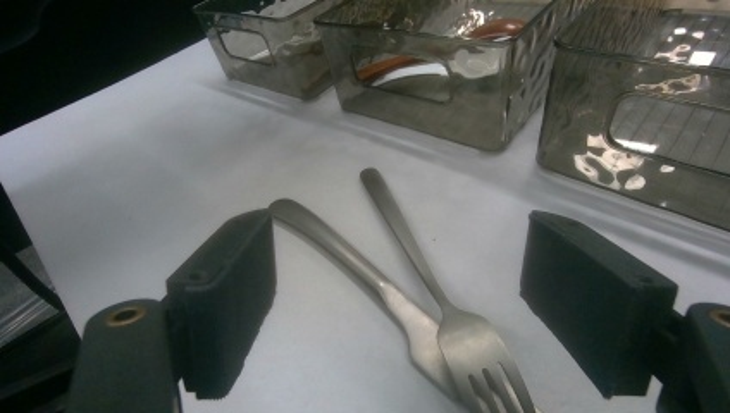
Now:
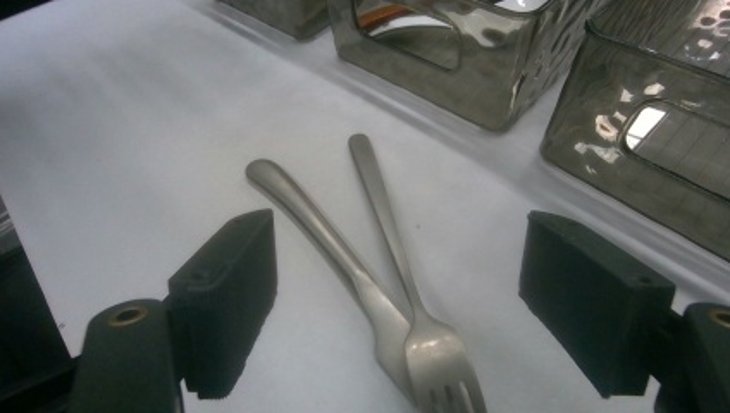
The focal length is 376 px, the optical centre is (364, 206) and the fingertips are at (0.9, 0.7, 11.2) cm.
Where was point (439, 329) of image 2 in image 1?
[469, 318]
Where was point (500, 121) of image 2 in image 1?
[496, 142]
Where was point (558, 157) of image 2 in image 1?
[554, 164]
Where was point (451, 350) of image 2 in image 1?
[484, 335]
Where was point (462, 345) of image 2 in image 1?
[494, 330]
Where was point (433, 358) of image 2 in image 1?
[466, 345]
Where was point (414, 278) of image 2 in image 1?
[438, 282]
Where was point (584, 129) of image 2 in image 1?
[573, 134]
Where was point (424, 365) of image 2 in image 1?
[458, 352]
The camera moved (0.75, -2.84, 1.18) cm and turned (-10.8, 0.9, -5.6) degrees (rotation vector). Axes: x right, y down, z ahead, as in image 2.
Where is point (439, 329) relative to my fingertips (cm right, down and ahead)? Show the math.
Match in image 1: (469, 318)
Lens distortion: small
With the camera's turn undone = (469, 318) rotated by (10.8, -0.9, 5.6) degrees = (451, 253)
Parallax in y = 253 - 329 = -76 px
Pixels from centre = 253 - 206 = 47 px
Depth = (focal length × move down - pixels from centre × move ahead) / parallax = (376 × (-2.84) - 47 × 1.18) / (-76) = (-1067.84 - 55.46) / (-76) = -1123.3 / (-76) = 14.8 cm
Right of the camera = (x - centre x) × depth / focal length = (439 - 364) × 14.8 / 376 = 3.0 cm
Down from the camera = (y - centre y) × depth / focal length = (329 - 206) × 14.8 / 376 = 4.8 cm
From the fingertips = (right, down, depth) - fingertips = (3.0, 4.8, 14.8) - (0.9, 0.7, 11.2) = (2.1, 4.1, 3.6) cm
If I closed now, would that point be between the fingertips? no
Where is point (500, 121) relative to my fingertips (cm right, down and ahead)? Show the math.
Match in image 1: (496, 142)
Lens distortion: small
With the camera's turn undone = (496, 142) rotated by (10.8, -0.9, 5.6) degrees = (505, 80)
Parallax in y = 80 - 121 = -41 px
Pixels from centre = 80 - 206 = -126 px
Depth = (focal length × move down - pixels from centre × move ahead) / parallax = (376 × (-2.84) - (-126) × 1.18) / (-41) = (-1067.84 - (-148.68)) / (-41) = -919.16 / (-41) = 22.4 cm
Right of the camera = (x - centre x) × depth / focal length = (500 - 364) × 22.4 / 376 = 8.1 cm
Down from the camera = (y - centre y) × depth / focal length = (121 - 206) × 22.4 / 376 = -5.1 cm
From the fingertips = (right, down, depth) - fingertips = (8.1, -5.1, 22.4) - (0.9, 0.7, 11.2) = (7.2, -5.8, 11.2) cm
If I closed now, would that point be between the fingertips? no
